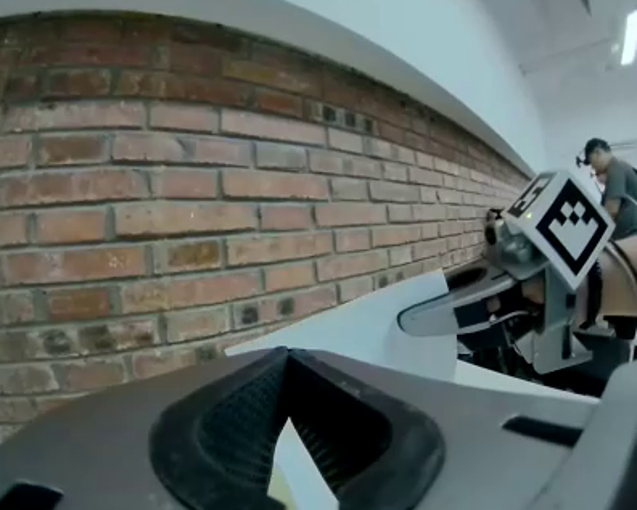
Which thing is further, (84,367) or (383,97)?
(383,97)

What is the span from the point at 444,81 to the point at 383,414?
806 millimetres

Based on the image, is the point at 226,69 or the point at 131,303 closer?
the point at 131,303

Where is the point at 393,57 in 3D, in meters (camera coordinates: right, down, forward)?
(0.177, -0.422, 0.430)

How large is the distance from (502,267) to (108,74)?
567 millimetres

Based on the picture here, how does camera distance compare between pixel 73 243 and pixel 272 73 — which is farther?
pixel 272 73

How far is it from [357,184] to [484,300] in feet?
1.452

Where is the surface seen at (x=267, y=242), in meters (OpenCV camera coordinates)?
(-0.092, -0.023, 0.434)

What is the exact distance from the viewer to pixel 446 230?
852 mm

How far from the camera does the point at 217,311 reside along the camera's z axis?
0.385 m

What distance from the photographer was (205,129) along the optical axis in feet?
1.138

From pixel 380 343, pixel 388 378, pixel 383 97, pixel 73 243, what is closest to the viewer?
pixel 388 378

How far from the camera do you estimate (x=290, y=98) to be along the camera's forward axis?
43.9cm

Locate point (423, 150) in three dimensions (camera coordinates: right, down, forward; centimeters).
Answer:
(35.7, -33.8, 74.7)

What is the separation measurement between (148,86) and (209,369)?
43.8cm

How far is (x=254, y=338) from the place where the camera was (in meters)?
0.429

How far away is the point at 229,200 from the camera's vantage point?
1.271ft

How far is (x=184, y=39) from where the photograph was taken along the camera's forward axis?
0.972ft

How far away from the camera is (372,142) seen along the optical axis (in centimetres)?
59.1

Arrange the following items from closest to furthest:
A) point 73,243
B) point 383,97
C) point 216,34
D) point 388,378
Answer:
1. point 388,378
2. point 73,243
3. point 216,34
4. point 383,97

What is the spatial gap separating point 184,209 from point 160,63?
0.865ft

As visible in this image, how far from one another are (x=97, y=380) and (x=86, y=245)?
216 millimetres

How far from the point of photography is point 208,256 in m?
0.369
